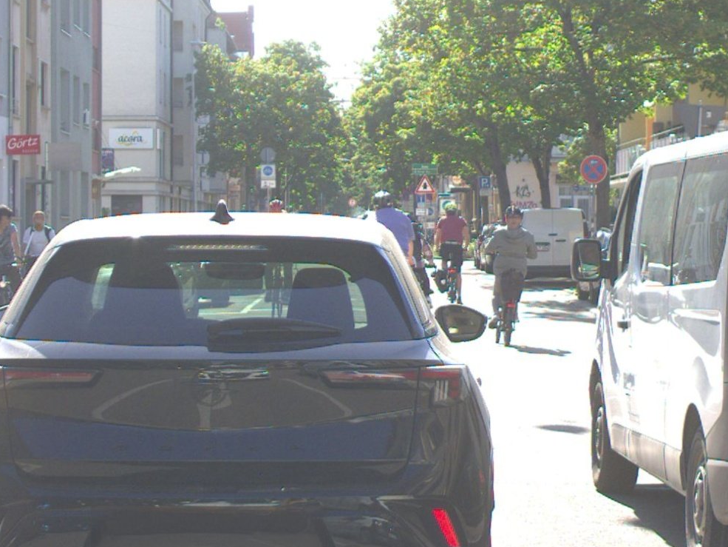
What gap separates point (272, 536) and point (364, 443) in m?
0.41

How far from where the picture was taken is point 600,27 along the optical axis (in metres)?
53.0

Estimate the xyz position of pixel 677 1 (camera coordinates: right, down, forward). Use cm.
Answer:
(672, -578, 5427)

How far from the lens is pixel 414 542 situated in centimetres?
759

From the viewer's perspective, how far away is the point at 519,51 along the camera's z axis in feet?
187

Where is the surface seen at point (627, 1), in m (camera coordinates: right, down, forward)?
(5.49, -5.60, 52.52)

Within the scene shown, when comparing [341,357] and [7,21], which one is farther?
[7,21]

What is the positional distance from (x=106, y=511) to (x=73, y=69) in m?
64.1

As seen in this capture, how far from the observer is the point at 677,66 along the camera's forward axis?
57.0 m

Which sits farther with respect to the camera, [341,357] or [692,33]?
[692,33]

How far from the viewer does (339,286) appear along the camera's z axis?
25.5 feet

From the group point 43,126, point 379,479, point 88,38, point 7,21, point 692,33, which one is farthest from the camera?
point 88,38

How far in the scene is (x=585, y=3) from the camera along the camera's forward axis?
167 feet

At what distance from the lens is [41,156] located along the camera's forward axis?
64289 mm

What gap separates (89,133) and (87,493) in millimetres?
66576

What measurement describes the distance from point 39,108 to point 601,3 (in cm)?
1884

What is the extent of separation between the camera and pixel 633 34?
167ft

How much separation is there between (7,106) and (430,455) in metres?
50.2

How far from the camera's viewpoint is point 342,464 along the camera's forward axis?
7.58m

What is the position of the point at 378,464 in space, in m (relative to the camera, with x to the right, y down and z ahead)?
(0.04, 0.56, 7.52)

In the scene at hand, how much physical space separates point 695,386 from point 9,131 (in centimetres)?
4671

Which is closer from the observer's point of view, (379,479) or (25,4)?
(379,479)

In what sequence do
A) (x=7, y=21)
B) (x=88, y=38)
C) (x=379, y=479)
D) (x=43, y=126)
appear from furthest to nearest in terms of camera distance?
(x=88, y=38)
(x=43, y=126)
(x=7, y=21)
(x=379, y=479)
